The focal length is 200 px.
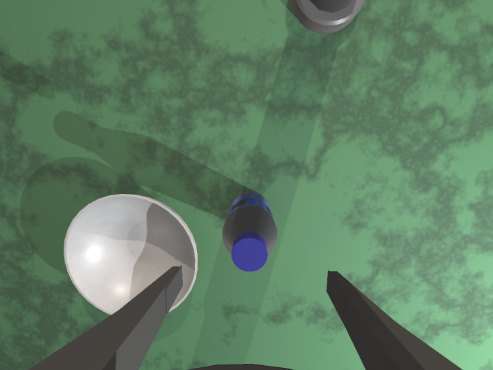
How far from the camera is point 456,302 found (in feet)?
1.029

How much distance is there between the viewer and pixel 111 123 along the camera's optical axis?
28.4 centimetres

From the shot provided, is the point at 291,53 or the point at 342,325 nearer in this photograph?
the point at 291,53

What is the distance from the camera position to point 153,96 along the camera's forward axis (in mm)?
276

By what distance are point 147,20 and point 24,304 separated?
0.480m

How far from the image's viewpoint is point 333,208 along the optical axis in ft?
0.968

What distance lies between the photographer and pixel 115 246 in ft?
0.994

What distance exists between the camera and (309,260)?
1.012 ft

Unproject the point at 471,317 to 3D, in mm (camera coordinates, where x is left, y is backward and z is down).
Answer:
(-356, -317, 209)

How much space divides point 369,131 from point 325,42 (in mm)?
132

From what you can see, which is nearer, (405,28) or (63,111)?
(405,28)

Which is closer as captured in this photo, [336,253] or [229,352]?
[336,253]

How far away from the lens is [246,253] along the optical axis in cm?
16.6

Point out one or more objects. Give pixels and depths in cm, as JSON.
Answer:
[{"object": "bottle", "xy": [250, 231], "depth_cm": 18.0}, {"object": "bowl", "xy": [127, 249], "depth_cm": 30.8}]

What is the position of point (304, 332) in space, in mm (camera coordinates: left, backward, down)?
(-94, -328, 240)

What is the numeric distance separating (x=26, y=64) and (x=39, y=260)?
288mm

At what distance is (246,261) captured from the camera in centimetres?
16.7

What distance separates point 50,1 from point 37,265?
0.379 m
